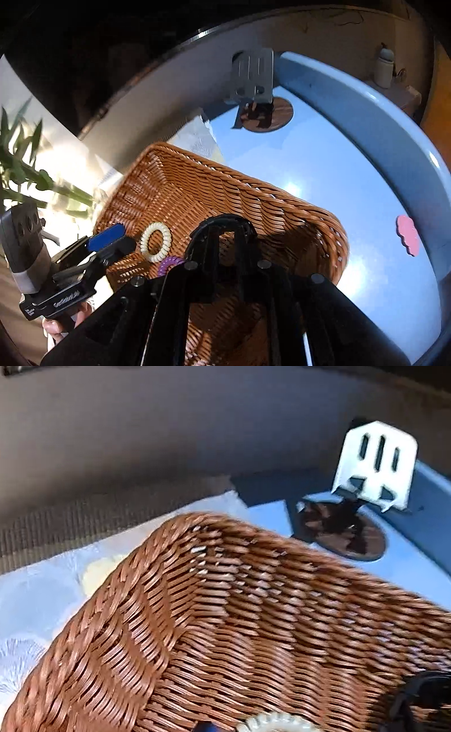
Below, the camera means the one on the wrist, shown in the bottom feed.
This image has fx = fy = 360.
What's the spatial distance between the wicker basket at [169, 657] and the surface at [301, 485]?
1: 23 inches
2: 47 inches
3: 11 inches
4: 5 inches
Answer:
3
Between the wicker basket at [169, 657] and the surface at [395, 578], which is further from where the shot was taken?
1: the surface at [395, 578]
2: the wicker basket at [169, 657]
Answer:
1
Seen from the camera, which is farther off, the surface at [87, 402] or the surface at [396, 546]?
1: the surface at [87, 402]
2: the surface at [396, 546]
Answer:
2
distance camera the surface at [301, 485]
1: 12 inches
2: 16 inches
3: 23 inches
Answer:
2
